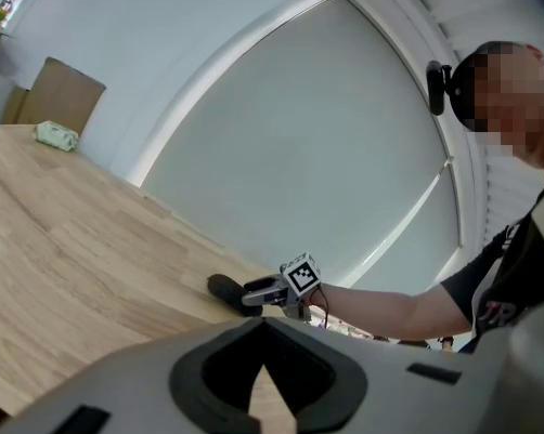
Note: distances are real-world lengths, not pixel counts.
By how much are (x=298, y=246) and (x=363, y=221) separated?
54.3cm

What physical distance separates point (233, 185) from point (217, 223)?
0.738ft

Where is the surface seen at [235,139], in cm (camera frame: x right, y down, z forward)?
(-17.0, -38.2, 75.3)

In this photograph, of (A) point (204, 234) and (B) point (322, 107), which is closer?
(A) point (204, 234)

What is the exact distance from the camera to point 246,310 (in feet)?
1.218

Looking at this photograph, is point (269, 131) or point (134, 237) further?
point (269, 131)

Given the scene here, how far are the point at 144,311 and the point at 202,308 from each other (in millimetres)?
128

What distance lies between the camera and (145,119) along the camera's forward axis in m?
0.502

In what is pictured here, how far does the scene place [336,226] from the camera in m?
1.093

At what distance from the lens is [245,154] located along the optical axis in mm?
790

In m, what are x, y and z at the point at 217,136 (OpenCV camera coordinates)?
(-0.254, -0.389, 0.727)

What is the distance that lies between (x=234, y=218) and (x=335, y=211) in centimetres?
64.6

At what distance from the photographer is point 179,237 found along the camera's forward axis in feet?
1.549

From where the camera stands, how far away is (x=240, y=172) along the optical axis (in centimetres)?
81.2

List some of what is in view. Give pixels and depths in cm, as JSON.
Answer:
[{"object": "case", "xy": [227, 287], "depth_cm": 36.6}]

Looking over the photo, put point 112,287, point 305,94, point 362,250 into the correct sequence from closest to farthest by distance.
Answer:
point 112,287, point 305,94, point 362,250

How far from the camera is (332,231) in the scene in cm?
109.7

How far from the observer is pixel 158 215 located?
0.483 m
